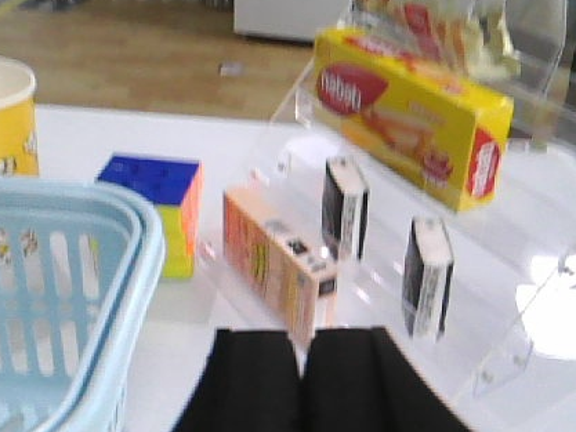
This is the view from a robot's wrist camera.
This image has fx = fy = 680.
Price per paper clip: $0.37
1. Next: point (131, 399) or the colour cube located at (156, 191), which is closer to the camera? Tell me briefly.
Of point (131, 399) and the colour cube located at (156, 191), nearest the camera position is point (131, 399).
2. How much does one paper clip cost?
$0.37
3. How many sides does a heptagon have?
Seven sides
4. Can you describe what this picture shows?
A dark gripper reaches over a white table holding a pale blue basket, a colourful cube, several small boxes and a larger yellow package, with clear plastic pieces around some of them.
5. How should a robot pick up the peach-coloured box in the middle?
Grip its narrow sides gently
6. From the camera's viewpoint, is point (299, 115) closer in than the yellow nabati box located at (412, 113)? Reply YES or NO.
NO
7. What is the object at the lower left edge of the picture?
It is a light blue plastic basket with slots in its side.
